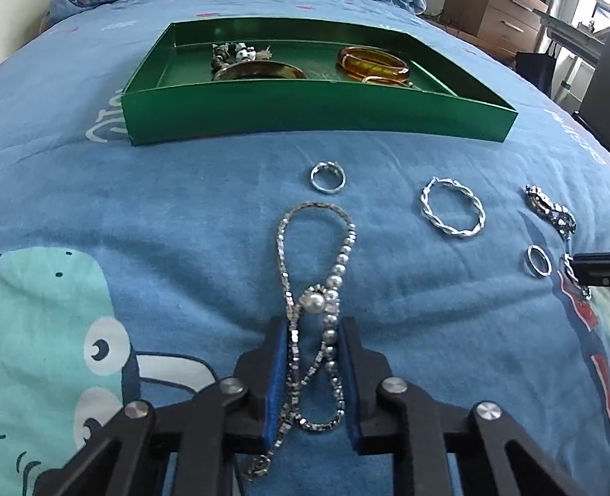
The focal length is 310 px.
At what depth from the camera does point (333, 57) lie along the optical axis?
294 mm

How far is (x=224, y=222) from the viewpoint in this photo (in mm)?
139

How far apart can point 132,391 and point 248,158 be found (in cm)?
12.9

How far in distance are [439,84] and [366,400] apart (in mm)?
338

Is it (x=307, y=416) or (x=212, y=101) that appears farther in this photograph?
(x=212, y=101)

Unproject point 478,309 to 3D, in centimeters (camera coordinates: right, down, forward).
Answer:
(7.9, 2.8, 12.5)

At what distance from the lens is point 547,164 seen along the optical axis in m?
0.228

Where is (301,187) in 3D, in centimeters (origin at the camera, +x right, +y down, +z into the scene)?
(-0.2, -3.1, 15.7)

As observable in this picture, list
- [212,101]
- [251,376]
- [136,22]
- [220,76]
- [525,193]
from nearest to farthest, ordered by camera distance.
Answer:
[251,376] < [212,101] < [525,193] < [220,76] < [136,22]

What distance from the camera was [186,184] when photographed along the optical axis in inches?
5.91

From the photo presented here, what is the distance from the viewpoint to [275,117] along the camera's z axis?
176 mm

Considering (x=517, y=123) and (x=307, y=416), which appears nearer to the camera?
(x=307, y=416)

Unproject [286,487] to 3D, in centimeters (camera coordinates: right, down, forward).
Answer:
(-0.7, 8.0, 8.2)

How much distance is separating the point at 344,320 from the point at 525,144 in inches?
10.78

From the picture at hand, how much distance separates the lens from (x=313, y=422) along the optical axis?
9.7 centimetres

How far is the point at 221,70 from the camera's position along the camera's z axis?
0.208m

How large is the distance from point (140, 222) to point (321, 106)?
0.122 metres

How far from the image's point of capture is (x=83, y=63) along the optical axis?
0.269 m

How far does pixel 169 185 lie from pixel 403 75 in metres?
0.243

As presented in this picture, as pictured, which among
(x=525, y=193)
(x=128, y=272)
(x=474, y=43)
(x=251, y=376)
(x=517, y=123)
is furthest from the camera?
(x=474, y=43)

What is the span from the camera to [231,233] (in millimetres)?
136
